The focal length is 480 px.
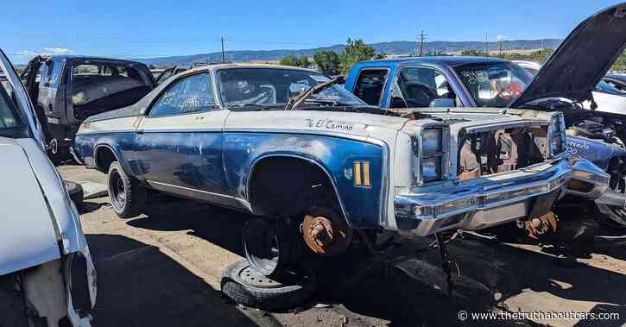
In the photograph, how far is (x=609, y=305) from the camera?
3512mm

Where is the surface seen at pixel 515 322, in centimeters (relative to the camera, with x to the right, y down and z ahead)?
(138, 108, 327)

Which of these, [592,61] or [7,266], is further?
[592,61]

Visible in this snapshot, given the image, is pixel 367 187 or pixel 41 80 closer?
pixel 367 187

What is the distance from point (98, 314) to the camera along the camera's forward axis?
335cm

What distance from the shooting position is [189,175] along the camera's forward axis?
13.8 ft

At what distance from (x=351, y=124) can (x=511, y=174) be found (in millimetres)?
1153

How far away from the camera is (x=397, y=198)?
2727 millimetres

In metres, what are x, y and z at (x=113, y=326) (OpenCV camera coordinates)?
(-1.33, 1.09, 3.19)

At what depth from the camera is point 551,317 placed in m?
3.34

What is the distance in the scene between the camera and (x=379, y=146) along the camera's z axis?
9.18 ft

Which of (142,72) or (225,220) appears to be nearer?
(225,220)

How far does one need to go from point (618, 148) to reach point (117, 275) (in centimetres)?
508

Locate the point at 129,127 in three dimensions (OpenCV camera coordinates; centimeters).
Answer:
(-191, -38, 500)

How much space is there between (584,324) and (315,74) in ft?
10.4

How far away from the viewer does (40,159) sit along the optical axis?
2.53m

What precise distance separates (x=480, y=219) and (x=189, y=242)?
3.02 metres

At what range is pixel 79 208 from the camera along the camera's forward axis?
19.7 feet

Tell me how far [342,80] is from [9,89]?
2.59 meters

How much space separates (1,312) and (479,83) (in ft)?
16.5

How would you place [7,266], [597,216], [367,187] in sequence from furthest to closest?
[597,216]
[367,187]
[7,266]

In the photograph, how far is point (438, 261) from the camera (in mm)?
4363

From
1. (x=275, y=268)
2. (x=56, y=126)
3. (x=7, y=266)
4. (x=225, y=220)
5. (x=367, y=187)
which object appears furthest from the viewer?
(x=56, y=126)
